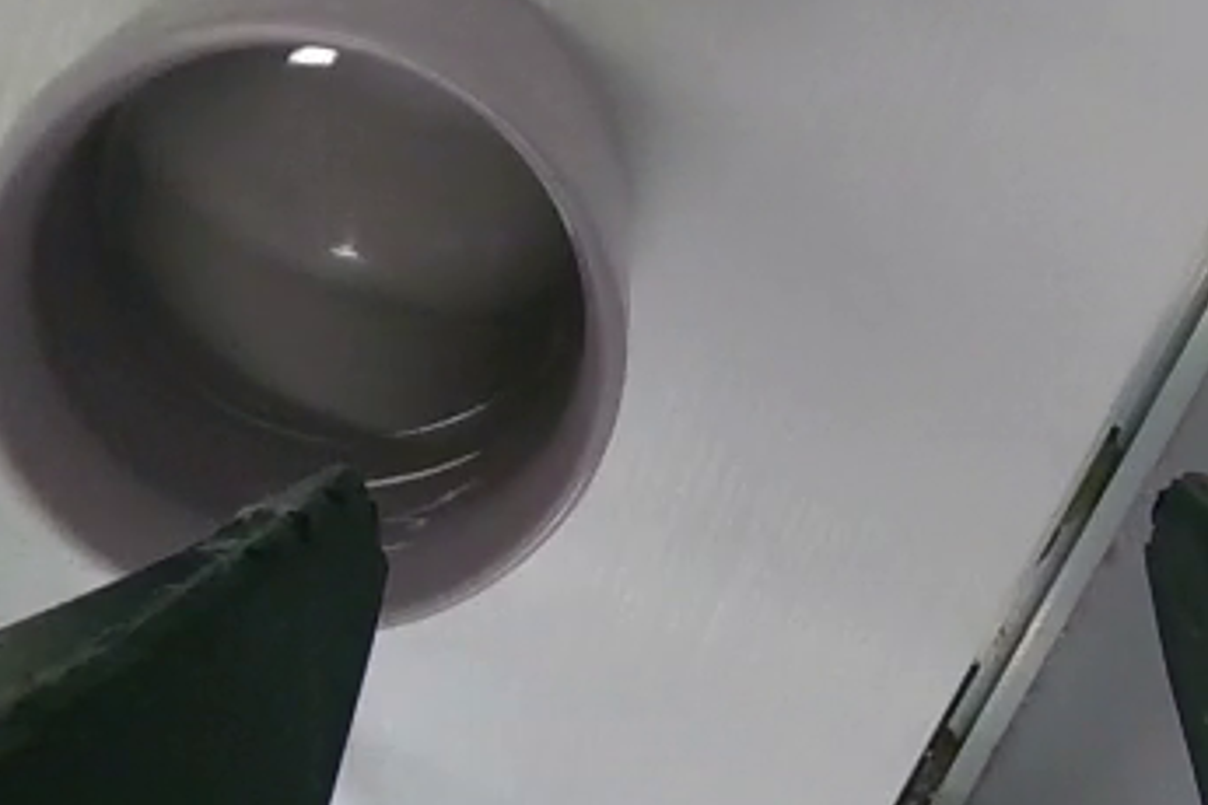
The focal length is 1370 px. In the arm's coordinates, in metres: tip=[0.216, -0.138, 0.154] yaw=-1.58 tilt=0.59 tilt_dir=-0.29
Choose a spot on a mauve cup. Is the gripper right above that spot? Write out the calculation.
Mauve cup: at (29, 355)
Going straight down, the gripper lands at: (651, 219)
Gap right in the image: about -0.097 m
Gap up in the image: about 0.000 m
Image right, in the arm's axes = (cos(yaw), sin(yaw)) = (cos(-1.58), sin(-1.58)) = (-0.009, -1.000)
Image up, in the arm's axes = (-sin(yaw), cos(yaw)) = (1.000, -0.009)
Move = gap right * image right + gap up * image up = -0.097 * (-0.009, -1.000) + 0.000 * (1.000, -0.009) = (0.001, 0.097) m
Goal = tip + move = (0.216, -0.138) + (0.001, 0.097) = (0.217, -0.041) m
Distance to move = sqrt(0.001^2 + 0.097^2) = 0.097 m
Lined up (within 0.02 m)? 0.097 >= 0.02, so no
